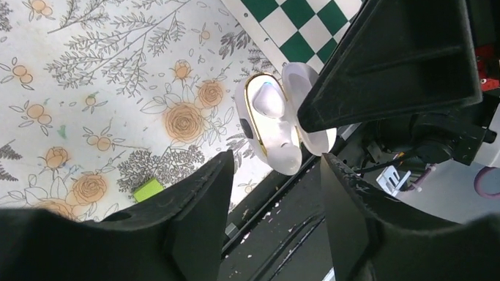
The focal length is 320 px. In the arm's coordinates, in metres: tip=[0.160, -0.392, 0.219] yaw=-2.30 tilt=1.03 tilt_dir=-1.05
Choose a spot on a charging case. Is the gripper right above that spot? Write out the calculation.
Charging case: at (269, 101)
Spot straight below the gripper: (260, 157)
Error right in the picture: about 0.001 m
Error up in the picture: about 0.029 m
Picture right, in the arm's axes = (cos(yaw), sin(yaw)) = (cos(-2.30), sin(-2.30)) = (-0.666, -0.746)
Picture up, in the arm's axes = (-sin(yaw), cos(yaw)) = (0.746, -0.666)
Move = error right * picture right + error up * picture up = 0.001 * (-0.666, -0.746) + 0.029 * (0.746, -0.666) = (0.021, -0.020) m
Target = tip + move = (0.160, -0.392) + (0.021, -0.020) = (0.181, -0.412) m
Length of the move = sqrt(0.021^2 + (-0.020)^2) = 0.029 m
Lined up (within 0.02 m)? 0.029 >= 0.02, so no
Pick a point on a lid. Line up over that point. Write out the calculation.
Lid: at (299, 75)
Spot straight below the gripper: (260, 157)
Error right in the picture: about 0.014 m
Error up in the picture: about 0.042 m
Picture right, in the arm's axes = (cos(yaw), sin(yaw)) = (cos(-2.30), sin(-2.30)) = (-0.666, -0.746)
Picture up, in the arm's axes = (-sin(yaw), cos(yaw)) = (0.746, -0.666)
Move = error right * picture right + error up * picture up = 0.014 * (-0.666, -0.746) + 0.042 * (0.746, -0.666) = (0.022, -0.038) m
Target = tip + move = (0.160, -0.392) + (0.022, -0.038) = (0.182, -0.430) m
Length of the move = sqrt(0.022^2 + (-0.038)^2) = 0.044 m
Lined up to begin with (within 0.02 m)? 0.044 >= 0.02, so no
